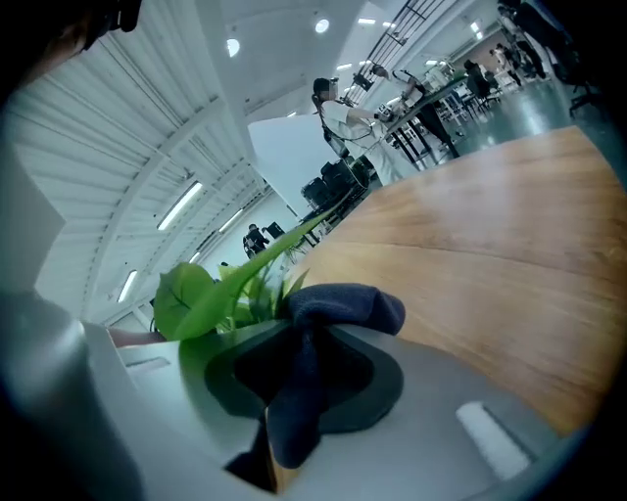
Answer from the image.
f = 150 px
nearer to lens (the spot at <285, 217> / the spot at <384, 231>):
The spot at <384, 231>
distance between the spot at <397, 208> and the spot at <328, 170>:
123.1 inches
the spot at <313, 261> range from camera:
26.4 inches
